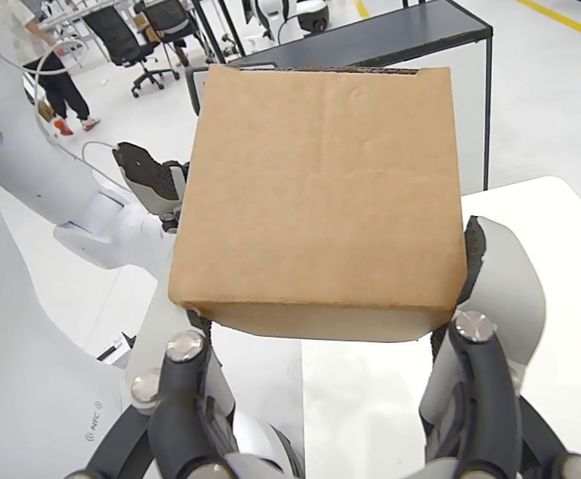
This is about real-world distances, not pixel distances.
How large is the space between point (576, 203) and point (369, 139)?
0.771m

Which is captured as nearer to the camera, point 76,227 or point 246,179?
point 246,179

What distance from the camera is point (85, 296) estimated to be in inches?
92.15

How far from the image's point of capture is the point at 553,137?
72.01 inches

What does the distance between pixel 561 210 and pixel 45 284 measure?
2.887 metres

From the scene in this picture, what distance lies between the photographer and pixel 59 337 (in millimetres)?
414

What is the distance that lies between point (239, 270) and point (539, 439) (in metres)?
0.082

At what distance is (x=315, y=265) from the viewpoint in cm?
9.9

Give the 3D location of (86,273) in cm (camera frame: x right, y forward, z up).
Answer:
(-127.6, 250.4, -21.2)

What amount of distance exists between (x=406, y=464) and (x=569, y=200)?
1.970 ft

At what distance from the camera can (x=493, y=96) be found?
7.523ft

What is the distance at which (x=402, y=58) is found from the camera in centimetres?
90.1

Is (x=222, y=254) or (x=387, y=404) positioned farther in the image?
(x=387, y=404)

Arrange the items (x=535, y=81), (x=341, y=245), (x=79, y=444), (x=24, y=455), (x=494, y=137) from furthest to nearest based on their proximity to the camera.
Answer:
(x=535, y=81) > (x=494, y=137) > (x=79, y=444) > (x=24, y=455) > (x=341, y=245)

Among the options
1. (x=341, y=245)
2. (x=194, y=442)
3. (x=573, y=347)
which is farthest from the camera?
(x=573, y=347)

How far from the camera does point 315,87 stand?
11.9 cm

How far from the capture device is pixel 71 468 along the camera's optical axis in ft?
1.207

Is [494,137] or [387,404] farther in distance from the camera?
[494,137]

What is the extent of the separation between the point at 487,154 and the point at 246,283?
3.951ft

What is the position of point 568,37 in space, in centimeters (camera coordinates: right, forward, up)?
(220.0, 255.5, 164.6)

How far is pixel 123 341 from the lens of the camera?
1917mm

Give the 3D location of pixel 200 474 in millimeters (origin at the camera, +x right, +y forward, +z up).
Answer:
(-15, 61, -38)

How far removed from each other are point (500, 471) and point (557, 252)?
2.286ft
